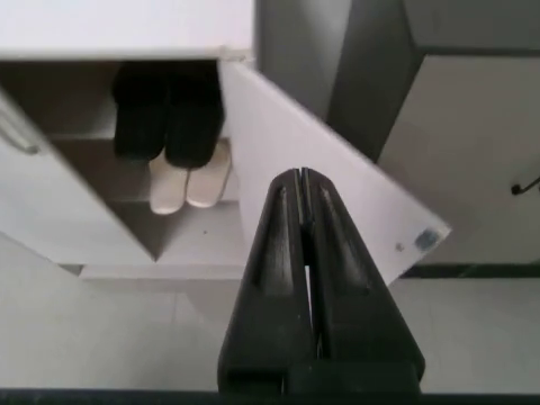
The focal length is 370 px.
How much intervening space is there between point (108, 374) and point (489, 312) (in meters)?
1.13

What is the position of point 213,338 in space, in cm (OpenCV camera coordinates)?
(-16.6, 39.2, 106.7)

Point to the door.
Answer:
[356, 189]

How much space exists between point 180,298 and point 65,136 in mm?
623

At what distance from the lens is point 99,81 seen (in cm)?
69.0

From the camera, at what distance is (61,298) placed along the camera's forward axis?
112.1cm

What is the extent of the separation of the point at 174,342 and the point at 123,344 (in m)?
0.15

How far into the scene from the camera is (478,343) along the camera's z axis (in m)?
1.07

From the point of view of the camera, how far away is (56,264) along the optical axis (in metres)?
1.14

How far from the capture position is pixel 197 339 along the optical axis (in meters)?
1.07

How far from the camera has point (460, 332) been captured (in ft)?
3.54

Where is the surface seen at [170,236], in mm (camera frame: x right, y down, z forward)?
(-282, 97, 1041)

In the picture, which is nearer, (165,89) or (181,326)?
(165,89)

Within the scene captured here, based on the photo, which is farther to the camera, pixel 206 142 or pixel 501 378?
pixel 501 378

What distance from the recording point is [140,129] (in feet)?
2.02

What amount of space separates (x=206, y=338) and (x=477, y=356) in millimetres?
788

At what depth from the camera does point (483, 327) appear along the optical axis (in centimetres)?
108.4
